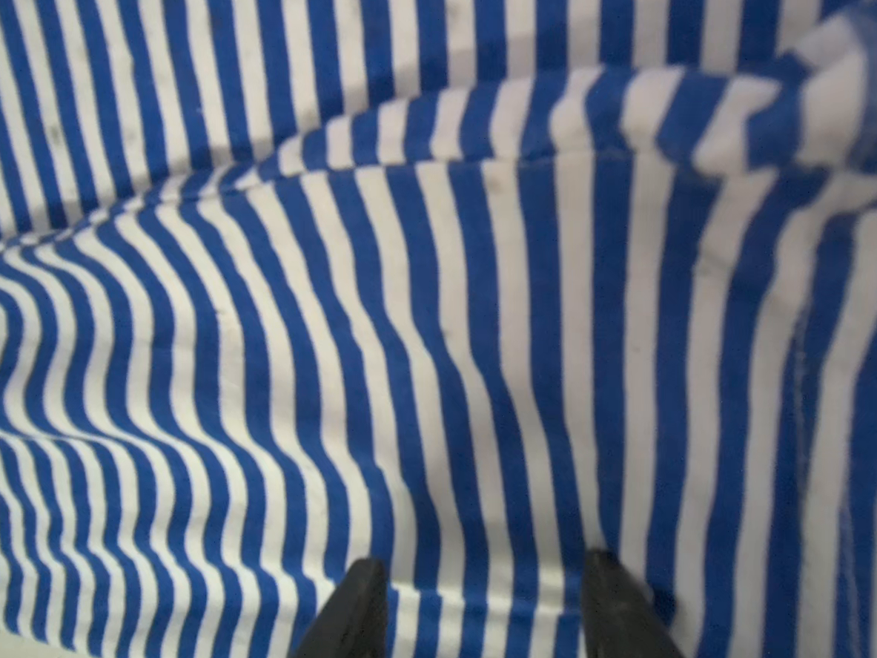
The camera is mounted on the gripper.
What's the horizontal offset of the striped cloth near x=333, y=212 from the tool tip in this view (cm)? Answer: left by 2.5
I need the approach-axis distance from the fingertips to the striped cloth. I need it in cm. Leave out the unit. Answer: 2.5
Tell me whether the hand should shift up or down, as the wrist camera sees it, to point at the striped cloth. Answer: up
